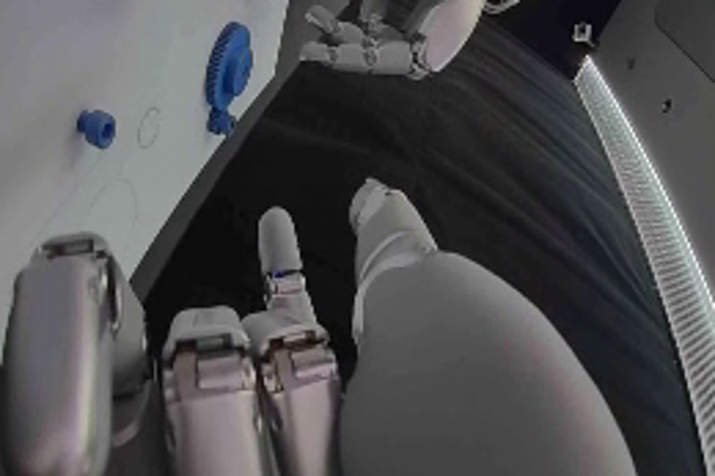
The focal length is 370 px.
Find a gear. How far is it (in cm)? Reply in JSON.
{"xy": [229, 67], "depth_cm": 27.4}
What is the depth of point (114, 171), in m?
0.187
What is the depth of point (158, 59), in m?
0.186
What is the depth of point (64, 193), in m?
0.138
